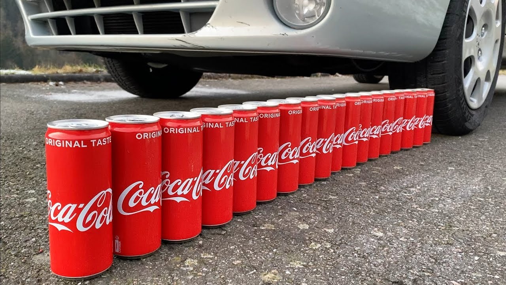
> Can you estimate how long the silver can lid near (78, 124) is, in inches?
2.2 inches
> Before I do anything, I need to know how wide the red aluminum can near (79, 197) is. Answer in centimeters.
5.5 centimeters
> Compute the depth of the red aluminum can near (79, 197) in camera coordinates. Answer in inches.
20.0 inches
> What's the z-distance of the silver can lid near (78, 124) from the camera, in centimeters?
52.4 centimeters
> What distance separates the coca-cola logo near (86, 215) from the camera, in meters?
0.510 meters
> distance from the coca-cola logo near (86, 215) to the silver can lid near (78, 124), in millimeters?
83 millimeters
